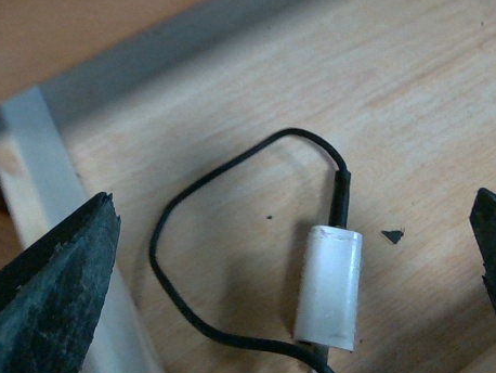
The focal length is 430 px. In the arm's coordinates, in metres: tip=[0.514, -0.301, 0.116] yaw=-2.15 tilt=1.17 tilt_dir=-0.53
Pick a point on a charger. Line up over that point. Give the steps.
Charger: at (328, 284)
Going straight down, the gripper lands at: (289, 330)
Error right in the picture ≈ 0.017 m
Error up in the picture ≈ 0.011 m
Picture right, in the arm's axes = (cos(yaw), sin(yaw)) = (cos(-2.15), sin(-2.15)) = (-0.547, -0.837)
Picture up, in the arm's axes = (-sin(yaw), cos(yaw)) = (0.837, -0.547)
Move = error right × picture right + error up × picture up = 0.017 × (-0.547, -0.837) + 0.011 × (0.837, -0.547) = (0.000, -0.020) m
Target = tip + move = (0.514, -0.301) + (0.000, -0.020) = (0.514, -0.321) m
Distance to move = √(0.000² + (-0.020)²) = 0.02000 m
Lined up before the move (within 0.02 m)? 0.02000 ≥ 0.02, so no
